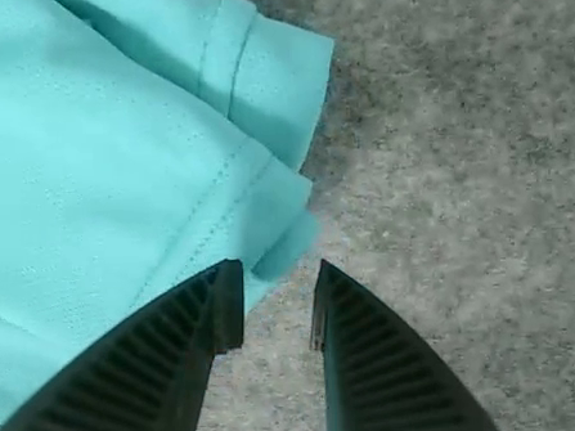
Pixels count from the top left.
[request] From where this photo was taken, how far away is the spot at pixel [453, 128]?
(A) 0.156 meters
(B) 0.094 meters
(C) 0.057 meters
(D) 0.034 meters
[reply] (A) 0.156 meters
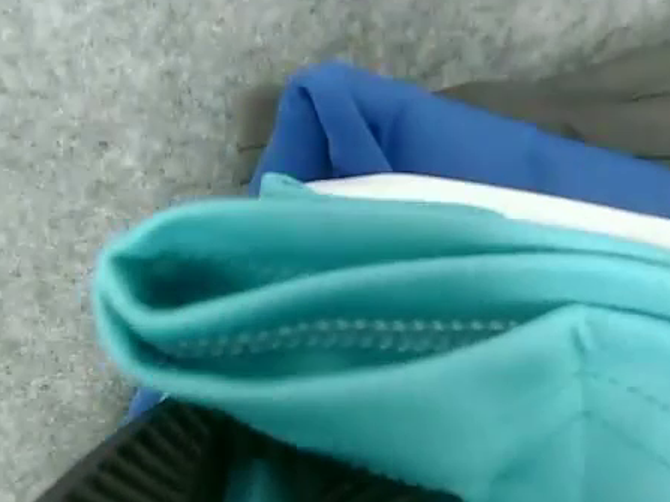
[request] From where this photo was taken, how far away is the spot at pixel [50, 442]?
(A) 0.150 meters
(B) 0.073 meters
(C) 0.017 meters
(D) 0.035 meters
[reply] (A) 0.150 meters
